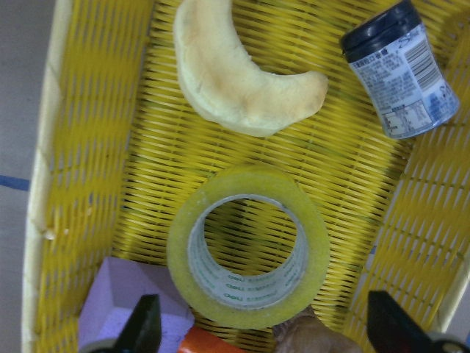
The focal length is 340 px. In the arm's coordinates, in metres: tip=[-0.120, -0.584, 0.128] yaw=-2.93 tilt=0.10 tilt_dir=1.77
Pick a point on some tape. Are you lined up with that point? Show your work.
Tape: pixel (237, 301)
Spot straight below the gripper: (252, 217)
Offset right in the image ≈ -0.013 m
Offset up in the image ≈ -0.045 m
Image right, in the arm's axes = (cos(yaw), sin(yaw)) = (cos(-2.93), sin(-2.93)) = (-0.978, -0.210)
Image up, in the arm's axes = (-sin(yaw), cos(yaw)) = (0.210, -0.978)
Move = offset right × image right + offset up × image up = -0.013 × (-0.978, -0.210) + (-0.045) × (0.210, -0.978) = (0.003, 0.047) m
Target = tip + move = (-0.120, -0.584) + (0.003, 0.047) = (-0.117, -0.537) m
Length of the move = √(0.003² + 0.047²) = 0.047 m
Lined up (within 0.02 m)? 0.047 ≥ 0.02, so no
